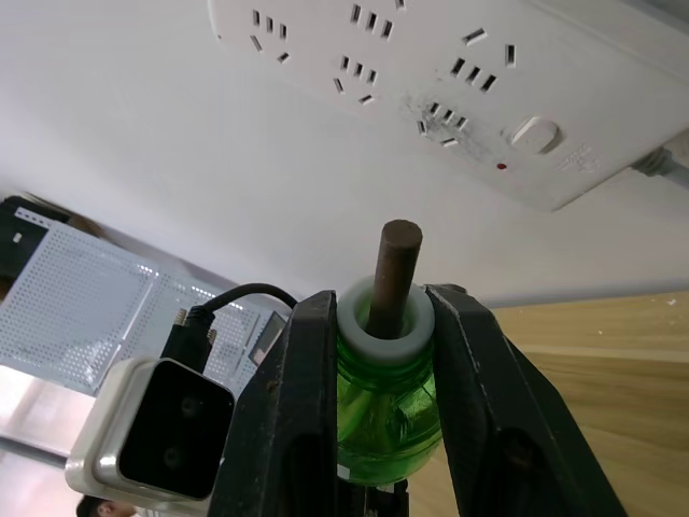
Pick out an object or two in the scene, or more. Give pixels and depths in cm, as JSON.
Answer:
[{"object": "green bottle", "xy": [387, 405], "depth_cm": 9.3}]

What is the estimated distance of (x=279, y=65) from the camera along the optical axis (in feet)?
0.605

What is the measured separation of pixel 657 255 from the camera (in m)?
0.276

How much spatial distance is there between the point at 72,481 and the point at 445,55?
7.38 inches

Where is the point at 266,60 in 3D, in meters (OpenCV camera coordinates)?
(-0.035, -0.088, 0.185)

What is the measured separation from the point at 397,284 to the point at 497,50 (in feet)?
0.325

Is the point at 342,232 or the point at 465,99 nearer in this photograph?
the point at 465,99

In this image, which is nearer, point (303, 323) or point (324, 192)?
point (303, 323)

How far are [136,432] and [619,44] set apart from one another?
7.45 inches

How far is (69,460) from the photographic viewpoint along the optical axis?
0.440ft

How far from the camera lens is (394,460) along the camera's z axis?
9.9 centimetres

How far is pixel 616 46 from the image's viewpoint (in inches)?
4.73

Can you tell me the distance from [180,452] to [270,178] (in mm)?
314

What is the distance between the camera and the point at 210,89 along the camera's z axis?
0.304 meters

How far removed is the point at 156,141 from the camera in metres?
0.451

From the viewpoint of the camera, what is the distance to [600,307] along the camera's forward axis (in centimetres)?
36.0

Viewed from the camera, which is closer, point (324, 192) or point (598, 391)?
point (598, 391)

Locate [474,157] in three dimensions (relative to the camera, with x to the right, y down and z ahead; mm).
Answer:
(57, -45, 185)
